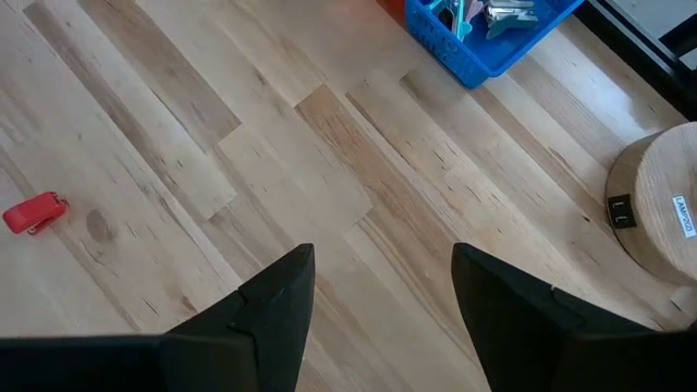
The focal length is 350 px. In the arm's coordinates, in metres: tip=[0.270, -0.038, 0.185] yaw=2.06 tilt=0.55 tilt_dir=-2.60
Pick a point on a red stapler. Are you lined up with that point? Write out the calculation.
Red stapler: at (33, 212)
Going straight down, the gripper lands at: (375, 261)
Error right in the picture ~ -0.278 m
Error up in the picture ~ 0.038 m
Picture right, in the arm's axes = (cos(yaw), sin(yaw)) = (cos(2.06), sin(2.06)) = (-0.470, 0.883)
Picture up, in the arm's axes = (-sin(yaw), cos(yaw)) = (-0.883, -0.470)
Move = error right * picture right + error up * picture up = -0.278 * (-0.470, 0.883) + 0.038 * (-0.883, -0.470) = (0.097, -0.263) m
Goal = tip + move = (0.270, -0.038) + (0.097, -0.263) = (0.367, -0.301) m
Distance to move = sqrt(0.097**2 + (-0.263)**2) = 0.280 m
Lined up (within 0.02 m)? 0.280 >= 0.02, so no
